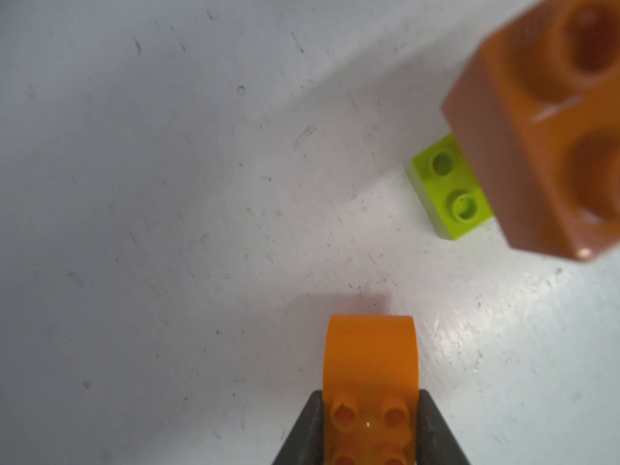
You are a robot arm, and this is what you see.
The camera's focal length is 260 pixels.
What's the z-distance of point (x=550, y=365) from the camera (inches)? 3.6 inches
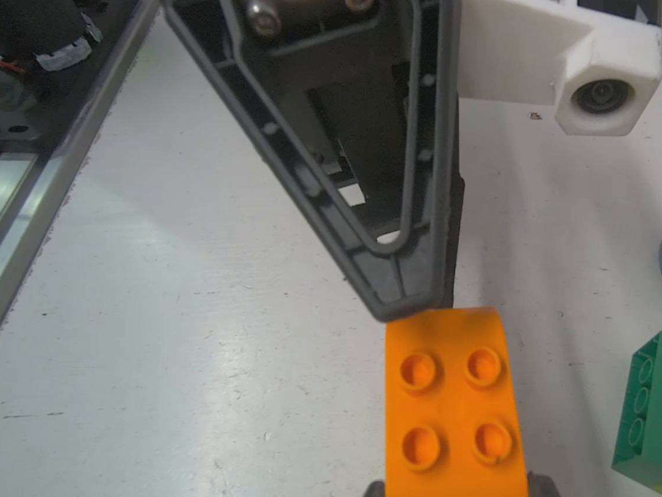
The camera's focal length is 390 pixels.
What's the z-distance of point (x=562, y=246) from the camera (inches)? 9.2 inches
